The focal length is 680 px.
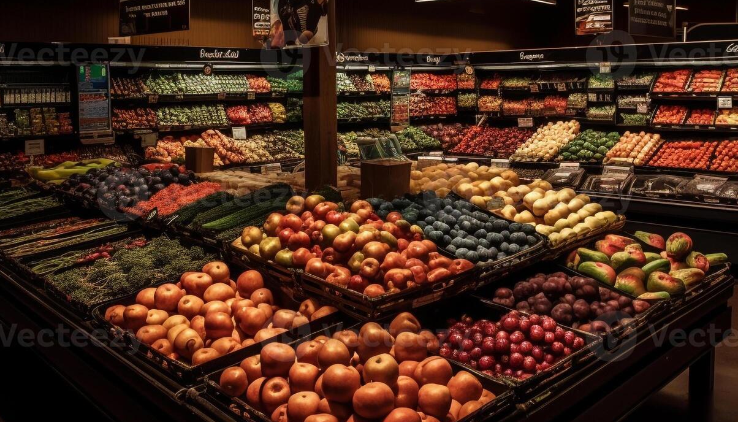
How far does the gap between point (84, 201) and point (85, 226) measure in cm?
35

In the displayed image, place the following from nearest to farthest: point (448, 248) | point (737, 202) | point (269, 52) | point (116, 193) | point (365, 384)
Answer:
point (365, 384)
point (448, 248)
point (116, 193)
point (737, 202)
point (269, 52)

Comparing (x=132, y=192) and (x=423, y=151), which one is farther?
(x=423, y=151)

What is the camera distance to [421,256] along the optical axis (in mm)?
3127

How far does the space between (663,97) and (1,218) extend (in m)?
6.55

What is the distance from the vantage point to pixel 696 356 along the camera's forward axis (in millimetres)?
3615

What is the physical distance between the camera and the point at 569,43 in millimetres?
17104

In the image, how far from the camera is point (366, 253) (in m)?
2.98

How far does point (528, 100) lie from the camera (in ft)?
30.0

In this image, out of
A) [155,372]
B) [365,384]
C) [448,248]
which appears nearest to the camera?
[365,384]

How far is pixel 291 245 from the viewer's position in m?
3.23

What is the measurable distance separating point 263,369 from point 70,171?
450 centimetres

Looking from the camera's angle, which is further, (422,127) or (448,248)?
(422,127)

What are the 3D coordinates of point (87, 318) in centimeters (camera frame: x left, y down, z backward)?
(129, 49, -321)

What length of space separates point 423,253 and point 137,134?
20.7ft

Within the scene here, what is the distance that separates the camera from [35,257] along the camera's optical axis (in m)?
4.12

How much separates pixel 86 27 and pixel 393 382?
8.39m

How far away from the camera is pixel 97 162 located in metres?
6.45

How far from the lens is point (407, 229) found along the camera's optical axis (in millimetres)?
3392

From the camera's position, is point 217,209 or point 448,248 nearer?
point 448,248

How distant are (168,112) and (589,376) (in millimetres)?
7428

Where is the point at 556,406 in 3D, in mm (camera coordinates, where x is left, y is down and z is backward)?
(-695, 724, -2479)

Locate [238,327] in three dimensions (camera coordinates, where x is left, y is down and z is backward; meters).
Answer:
(0.55, 0.50, -2.94)
